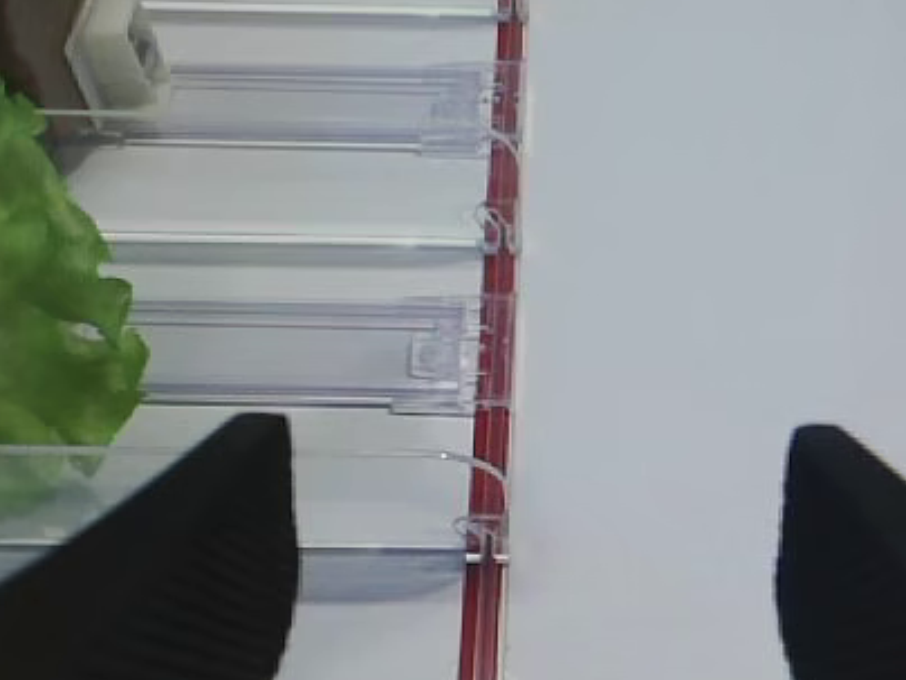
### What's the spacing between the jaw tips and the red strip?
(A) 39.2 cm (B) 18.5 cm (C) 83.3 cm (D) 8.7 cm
B

